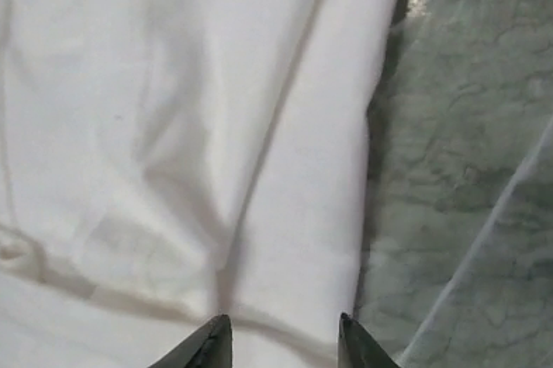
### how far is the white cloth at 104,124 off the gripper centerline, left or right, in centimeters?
left 6.8 cm

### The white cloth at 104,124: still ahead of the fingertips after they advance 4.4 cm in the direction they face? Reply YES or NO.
YES

